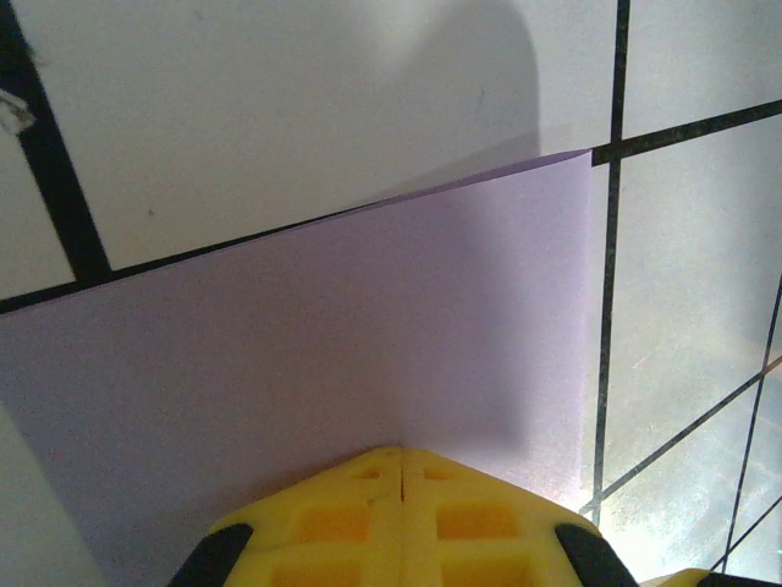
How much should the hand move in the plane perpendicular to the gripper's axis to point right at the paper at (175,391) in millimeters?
31 mm to the left, then 30 mm up

